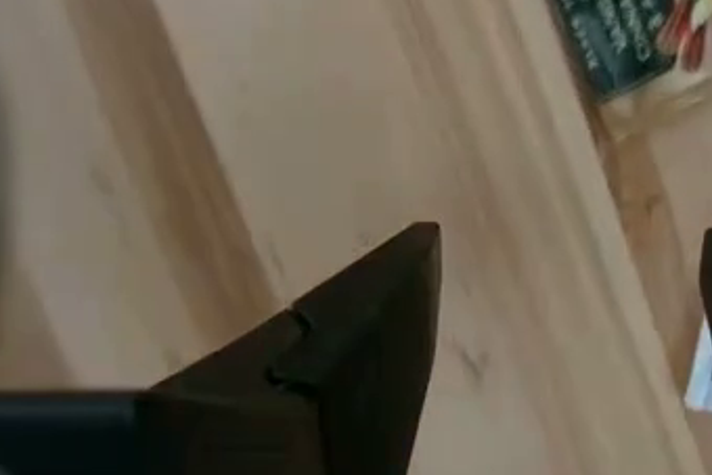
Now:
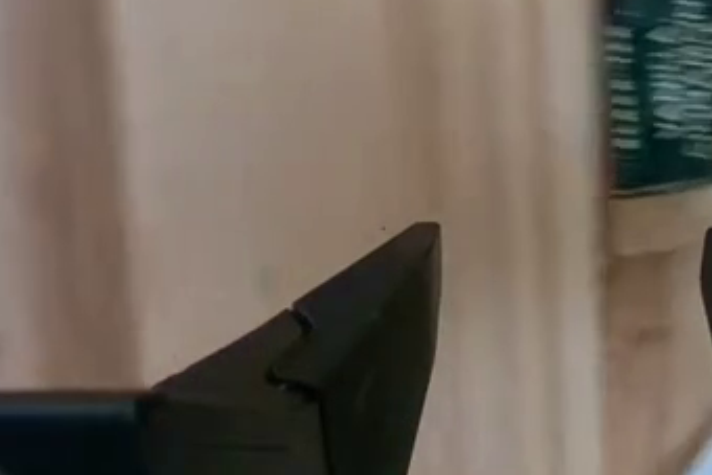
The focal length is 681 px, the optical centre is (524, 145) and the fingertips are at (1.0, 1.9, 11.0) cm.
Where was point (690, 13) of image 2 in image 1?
out of view
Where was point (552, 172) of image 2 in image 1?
[547, 104]
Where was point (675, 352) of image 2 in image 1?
[673, 206]
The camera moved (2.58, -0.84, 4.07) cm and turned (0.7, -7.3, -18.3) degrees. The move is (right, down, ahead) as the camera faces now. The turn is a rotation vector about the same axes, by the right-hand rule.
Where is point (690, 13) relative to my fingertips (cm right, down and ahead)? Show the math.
In image 1: out of view, so can't triangulate
Depth by eye ≈ 13.8 cm
Right of the camera = (x − centre x) × depth / focal length = (690 − 524) × 13.8 / 681 = 3.4 cm
Down from the camera = (y − centre y) × depth / focal length = (13 − 145) × 13.8 / 681 = -2.7 cm
From the fingertips = (right, down, depth) − fingertips = (3.4, -2.7, 13.8) − (1.0, 1.9, 11.0) = (2.4, -4.6, 2.8) cm
Between the fingers? no
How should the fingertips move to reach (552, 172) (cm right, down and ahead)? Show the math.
In image 1: (547, 104)
Lens distortion: small
Corrected for the turn = (547, 104) rotated by (-0.7, 7.3, 18.3) degrees = (644, 135)
Parallax in x = 644 − 552 = 92 px
Pixels from centre = 644 − 524 = 120 px
Depth = (focal length × move right − pixels from centre × move ahead) / parallax = (681 × 2.58 − 120 × 4.07) / 92 = (1756.98 − 488.4) / 92 = 1268.58 / 92 = 13.8 cm
Right of the camera = (x − centre x) × depth / focal length = (552 − 524) × 13.8 / 681 = 0.6 cm
Down from the camera = (y − centre y) × depth / focal length = (172 − 145) × 13.8 / 681 = 0.5 cm
From the fingertips = (right, down, depth) − fingertips = (0.6, 0.5, 13.8) − (1.0, 1.9, 11.0) = (-0.4, -1.4, 2.8) cm
Between the fingers? no
